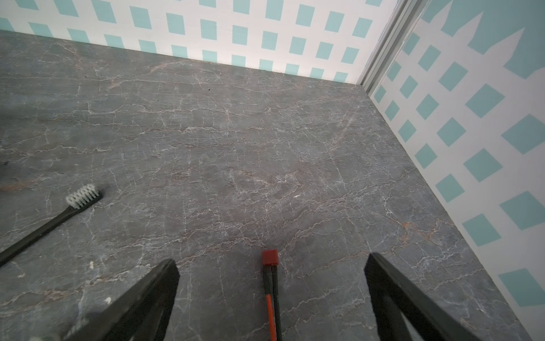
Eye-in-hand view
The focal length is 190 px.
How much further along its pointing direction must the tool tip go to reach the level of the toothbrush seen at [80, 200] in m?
0.071

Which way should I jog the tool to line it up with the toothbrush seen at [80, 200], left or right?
left

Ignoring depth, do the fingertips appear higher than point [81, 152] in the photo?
no

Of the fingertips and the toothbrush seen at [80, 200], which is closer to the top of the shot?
the toothbrush seen at [80, 200]

